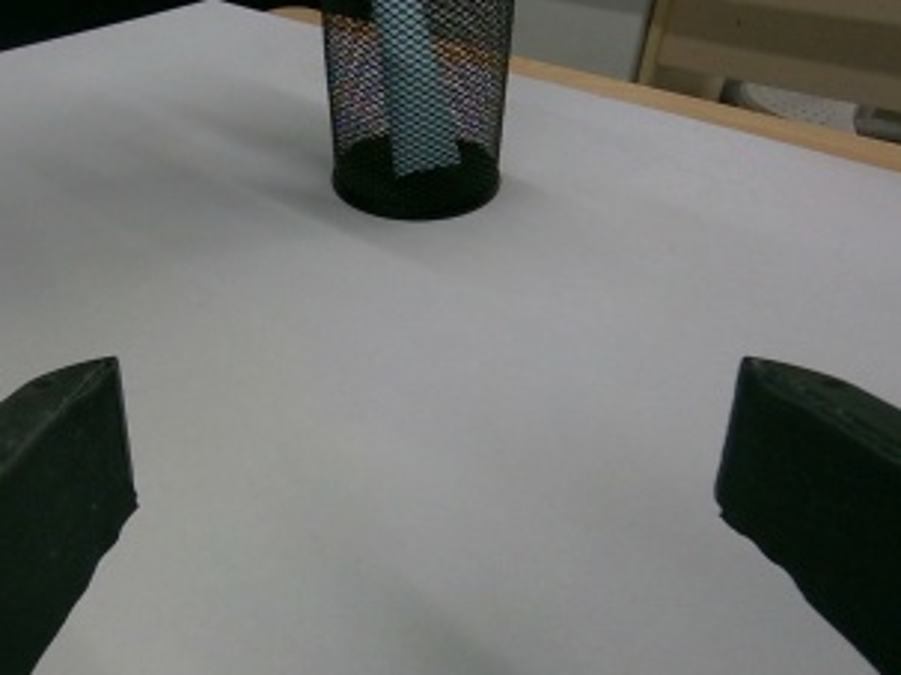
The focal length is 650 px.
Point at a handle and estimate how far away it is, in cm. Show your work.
Location: (411, 87)
Edges: (386, 88), (442, 80)
Apparent size = √((442 - 386)² + (88 - 80)²) = 57 px
True size ≈ 2.2 cm
Depth = focal length · true size / apparent size = 650 · 2.2 / 57 = 25.1 cm
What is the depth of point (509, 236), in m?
0.28
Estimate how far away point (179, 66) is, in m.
0.47
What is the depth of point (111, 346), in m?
0.23
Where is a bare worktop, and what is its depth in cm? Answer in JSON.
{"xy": [182, 254], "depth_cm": 27.7}
